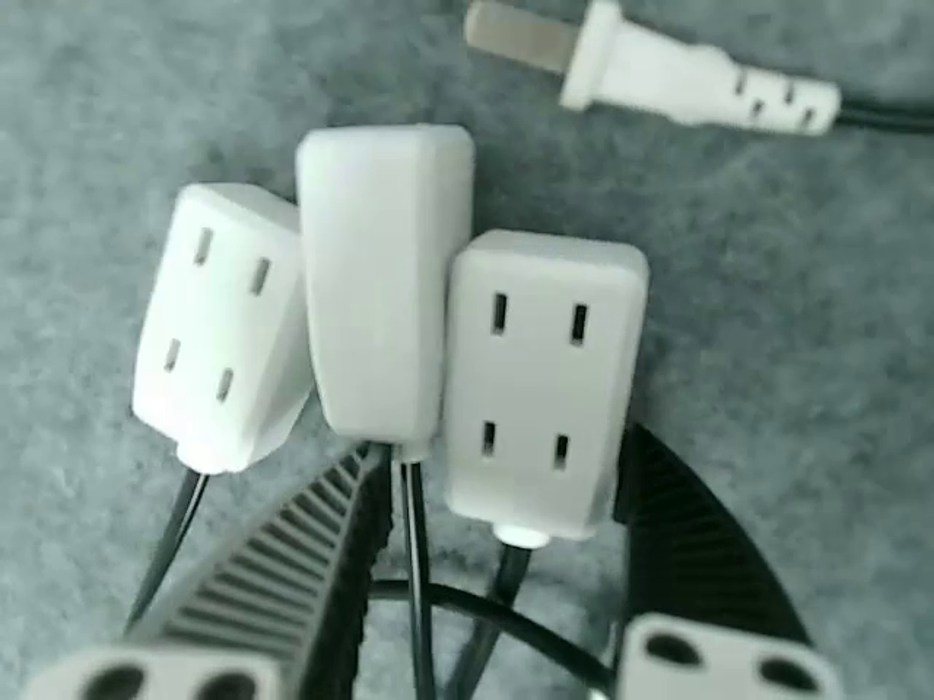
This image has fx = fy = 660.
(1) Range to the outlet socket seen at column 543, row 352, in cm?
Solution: About 11.7 centimeters
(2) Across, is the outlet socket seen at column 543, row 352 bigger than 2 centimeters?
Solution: Yes
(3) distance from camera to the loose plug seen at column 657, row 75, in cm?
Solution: About 12.1 centimeters
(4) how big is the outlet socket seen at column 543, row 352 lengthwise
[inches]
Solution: About 2.5 inches
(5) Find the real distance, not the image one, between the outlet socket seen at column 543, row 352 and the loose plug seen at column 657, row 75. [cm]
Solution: About 5.5 centimeters
